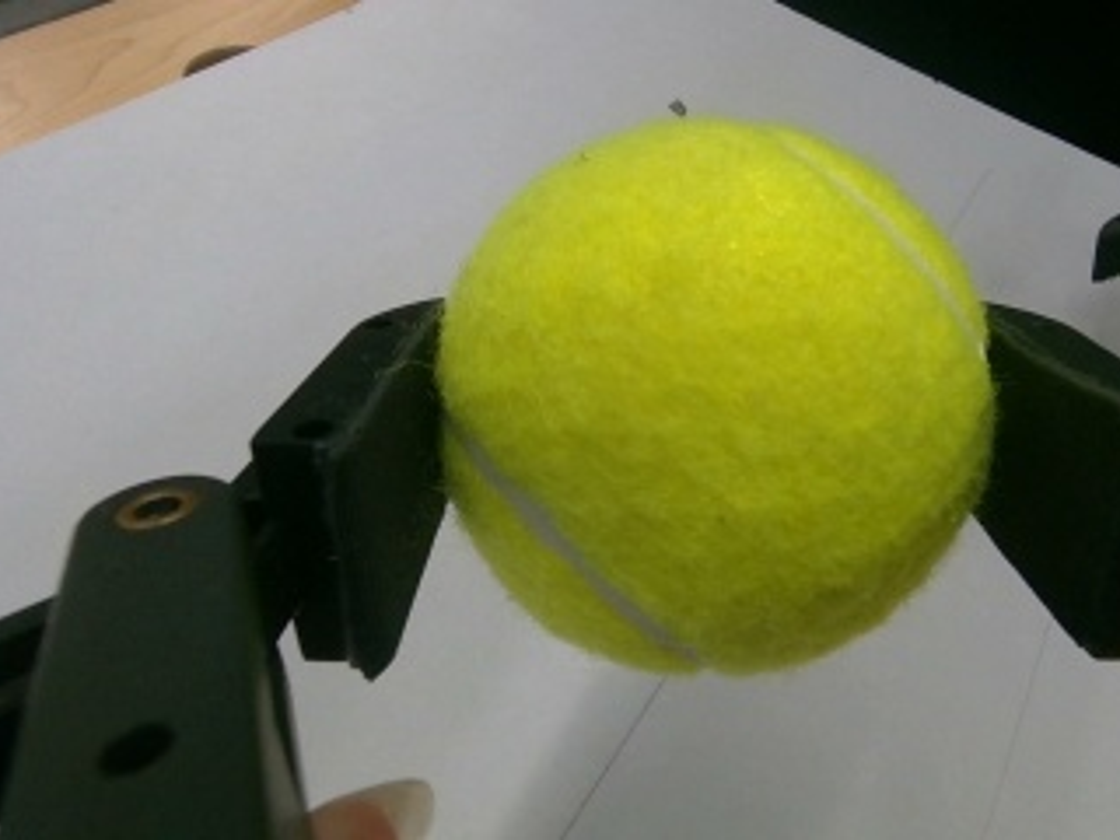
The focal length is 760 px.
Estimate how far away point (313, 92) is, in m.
0.329
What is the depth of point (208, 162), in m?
0.293
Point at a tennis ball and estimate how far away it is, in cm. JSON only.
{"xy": [712, 376], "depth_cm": 7.8}
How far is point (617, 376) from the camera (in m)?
0.080
